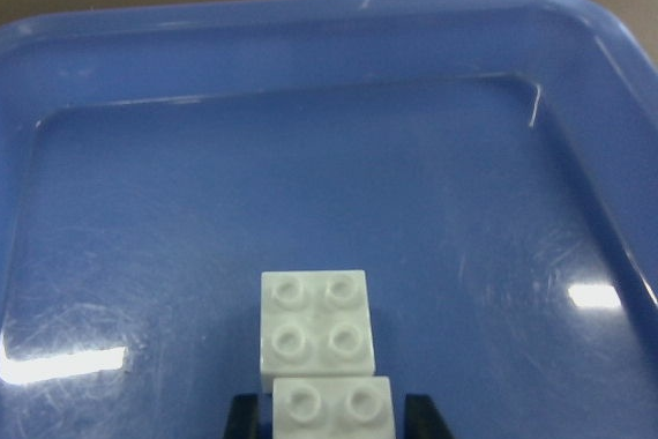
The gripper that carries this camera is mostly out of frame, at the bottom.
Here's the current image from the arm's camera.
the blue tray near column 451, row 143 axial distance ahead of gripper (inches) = 3
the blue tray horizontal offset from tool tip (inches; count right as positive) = 2
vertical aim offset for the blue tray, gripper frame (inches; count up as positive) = 3
